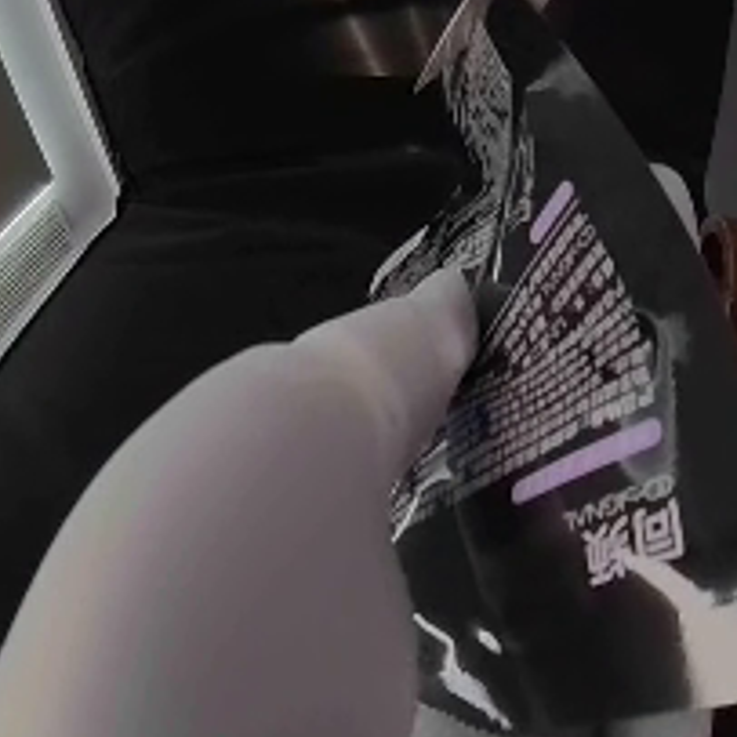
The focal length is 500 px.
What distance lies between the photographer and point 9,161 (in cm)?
104.3

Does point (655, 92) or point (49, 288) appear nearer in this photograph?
point (655, 92)

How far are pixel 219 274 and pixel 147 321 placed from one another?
19.4cm

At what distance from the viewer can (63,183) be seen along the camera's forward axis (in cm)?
120.4

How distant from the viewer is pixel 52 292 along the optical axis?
1.23m

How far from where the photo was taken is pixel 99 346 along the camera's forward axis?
3.447 feet

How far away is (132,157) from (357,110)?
0.71 meters

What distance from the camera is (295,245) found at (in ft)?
3.71

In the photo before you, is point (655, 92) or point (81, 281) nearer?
point (655, 92)

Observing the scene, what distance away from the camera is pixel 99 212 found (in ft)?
4.38

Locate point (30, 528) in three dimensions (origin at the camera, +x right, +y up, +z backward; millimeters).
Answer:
(-643, -231, -773)

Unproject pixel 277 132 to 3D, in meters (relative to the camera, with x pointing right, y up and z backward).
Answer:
(-0.225, 0.490, -1.207)

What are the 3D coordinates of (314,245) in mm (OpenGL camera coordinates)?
(-123, 229, -1119)

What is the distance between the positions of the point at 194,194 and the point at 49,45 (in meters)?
0.53

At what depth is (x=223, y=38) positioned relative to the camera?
1.05 meters

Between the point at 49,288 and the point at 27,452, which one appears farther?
the point at 49,288

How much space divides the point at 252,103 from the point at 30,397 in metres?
0.79

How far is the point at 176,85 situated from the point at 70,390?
677 mm

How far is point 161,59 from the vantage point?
43.51 inches

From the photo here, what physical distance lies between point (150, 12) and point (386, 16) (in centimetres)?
56.6

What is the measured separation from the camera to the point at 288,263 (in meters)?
1.10
